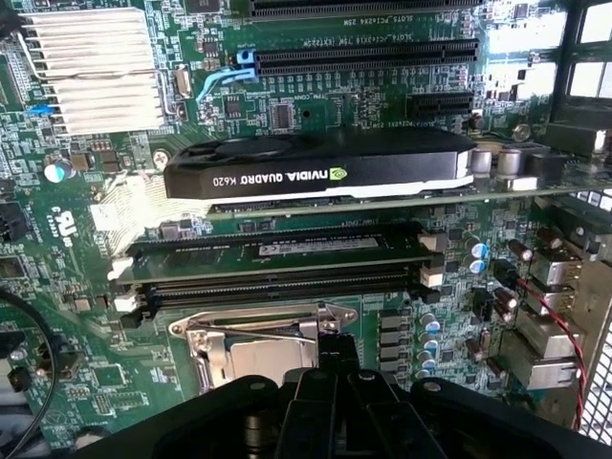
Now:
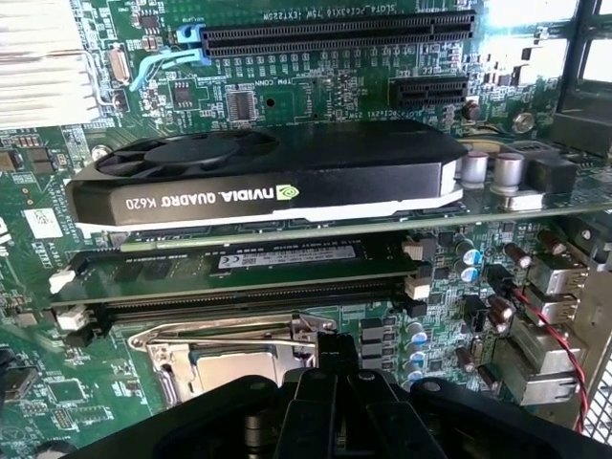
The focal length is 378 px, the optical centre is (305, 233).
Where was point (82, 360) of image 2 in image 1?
[126, 346]
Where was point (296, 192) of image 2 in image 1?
[345, 174]
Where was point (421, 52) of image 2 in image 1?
[433, 72]
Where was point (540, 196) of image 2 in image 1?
[535, 179]
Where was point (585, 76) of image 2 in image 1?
[572, 93]
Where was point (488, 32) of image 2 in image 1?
[489, 57]
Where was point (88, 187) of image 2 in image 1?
[183, 169]
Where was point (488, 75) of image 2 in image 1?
[490, 91]
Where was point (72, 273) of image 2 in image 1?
[130, 258]
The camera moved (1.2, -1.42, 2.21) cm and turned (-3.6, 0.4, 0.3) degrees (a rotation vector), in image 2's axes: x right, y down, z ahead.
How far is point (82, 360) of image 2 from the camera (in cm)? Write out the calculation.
Match in image 1: (126, 346)
Lens distortion: small
With the camera's turn undone = (126, 346) rotated by (3.6, -0.4, -0.3) degrees = (126, 322)
Disparity in x = 126 - 82 = 44 px
Pixels from centre = 126 - 305 = -179 px
Depth = (focal length · move right - pixels from centre · move ahead) / disparity = (378 · 1.2 - (-179) · 2.21) / 44 = (453.6 - (-395.59)) / 44 = 849.19 / 44 = 19.3 cm
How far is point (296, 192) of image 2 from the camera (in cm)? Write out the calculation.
Match in image 1: (345, 174)
Lens distortion: small
With the camera's turn undone = (345, 174) rotated by (3.6, -0.4, -0.3) degrees = (342, 149)
Disparity in x = 342 - 296 = 46 px
Pixels from centre = 342 - 305 = 37 px
Depth = (focal length · move right - pixels from centre · move ahead) / disparity = (378 · 1.2 - 37 · 2.21) / 46 = (453.6 - 81.77) / 46 = 371.83 / 46 = 8.1 cm
